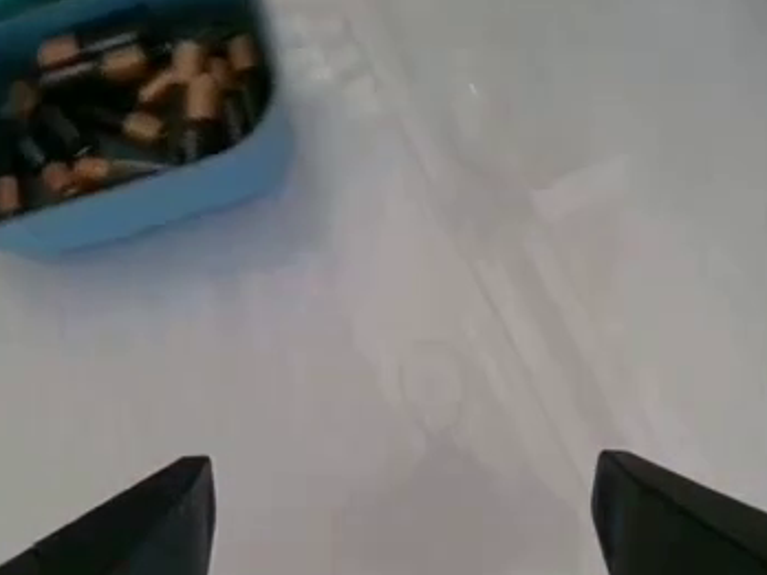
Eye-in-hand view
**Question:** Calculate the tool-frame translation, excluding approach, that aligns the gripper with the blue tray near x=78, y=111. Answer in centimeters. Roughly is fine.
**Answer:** left 13, up 5

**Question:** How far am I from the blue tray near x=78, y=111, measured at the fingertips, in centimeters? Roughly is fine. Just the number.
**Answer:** 28

